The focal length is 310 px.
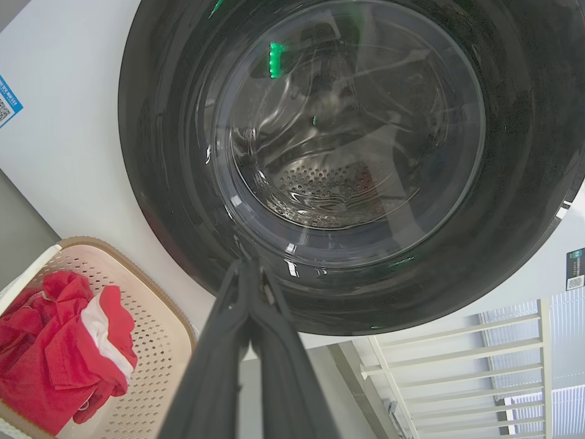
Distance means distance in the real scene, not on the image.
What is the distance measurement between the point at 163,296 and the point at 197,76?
329mm

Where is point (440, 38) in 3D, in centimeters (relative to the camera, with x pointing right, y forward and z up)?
(13.0, 27.7, 15.9)

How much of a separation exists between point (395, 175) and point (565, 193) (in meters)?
0.149

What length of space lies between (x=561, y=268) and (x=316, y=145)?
12.36 inches

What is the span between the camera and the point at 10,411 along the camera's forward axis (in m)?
0.231

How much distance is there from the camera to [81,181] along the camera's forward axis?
36.9 cm

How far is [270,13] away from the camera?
0.863ft

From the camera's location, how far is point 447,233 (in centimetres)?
35.1

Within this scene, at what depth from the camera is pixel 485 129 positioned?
30.5cm

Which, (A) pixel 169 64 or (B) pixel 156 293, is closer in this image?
(A) pixel 169 64

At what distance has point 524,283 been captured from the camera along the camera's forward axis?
0.396 metres

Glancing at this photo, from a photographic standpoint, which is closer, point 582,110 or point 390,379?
point 582,110

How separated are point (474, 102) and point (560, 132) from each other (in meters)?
0.073

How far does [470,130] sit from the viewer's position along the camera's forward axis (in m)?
0.313

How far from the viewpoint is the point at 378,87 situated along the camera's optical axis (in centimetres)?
31.9

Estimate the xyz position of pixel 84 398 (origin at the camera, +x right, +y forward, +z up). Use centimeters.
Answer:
(-23.1, 31.2, -20.1)

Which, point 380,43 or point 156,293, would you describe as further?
point 156,293
